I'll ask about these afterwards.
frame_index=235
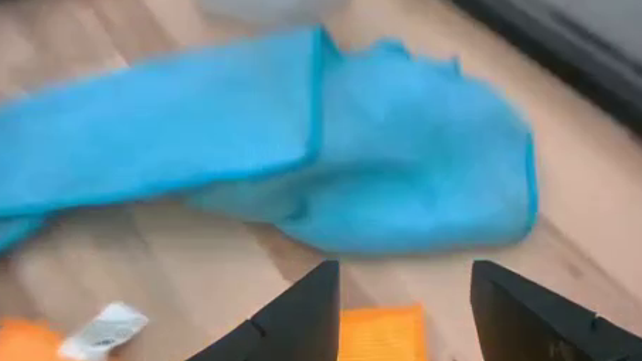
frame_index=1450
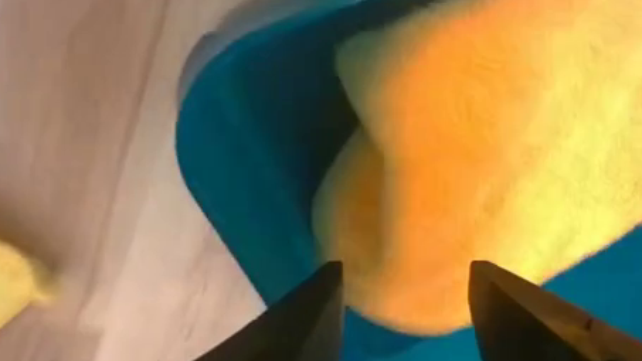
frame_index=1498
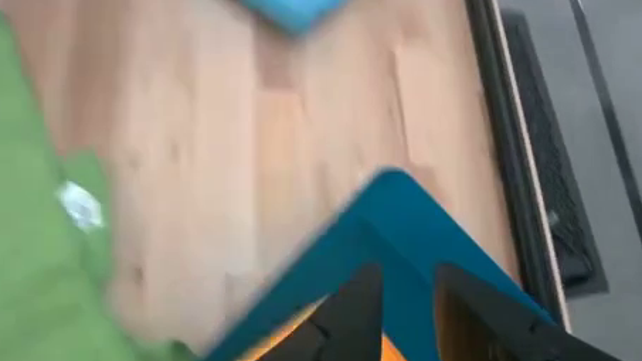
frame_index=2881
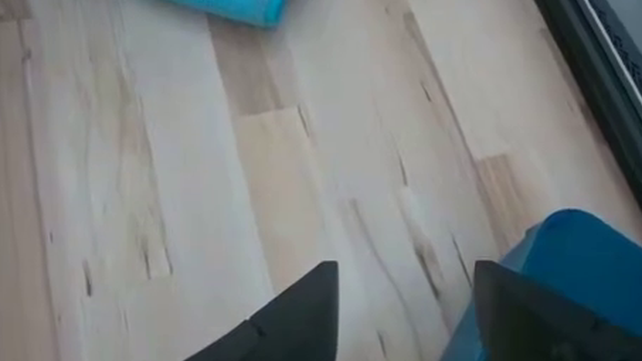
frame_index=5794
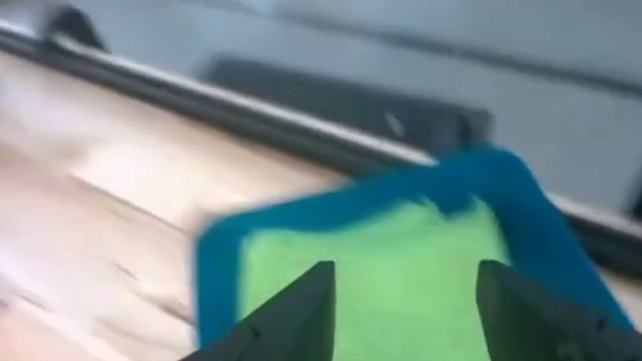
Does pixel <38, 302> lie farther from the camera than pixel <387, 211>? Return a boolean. true
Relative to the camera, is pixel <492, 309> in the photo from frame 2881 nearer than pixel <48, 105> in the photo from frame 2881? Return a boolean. true
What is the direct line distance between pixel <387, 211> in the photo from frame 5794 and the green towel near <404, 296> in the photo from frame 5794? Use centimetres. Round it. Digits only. 5
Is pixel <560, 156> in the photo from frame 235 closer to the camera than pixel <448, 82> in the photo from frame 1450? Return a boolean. false
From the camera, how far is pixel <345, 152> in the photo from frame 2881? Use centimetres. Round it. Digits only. 26
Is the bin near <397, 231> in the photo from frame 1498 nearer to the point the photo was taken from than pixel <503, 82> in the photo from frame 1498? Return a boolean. true
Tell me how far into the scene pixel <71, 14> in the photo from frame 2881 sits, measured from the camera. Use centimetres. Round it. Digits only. 28
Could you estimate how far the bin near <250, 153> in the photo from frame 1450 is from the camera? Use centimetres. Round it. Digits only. 15
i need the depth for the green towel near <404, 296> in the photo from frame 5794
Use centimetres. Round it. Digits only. 25
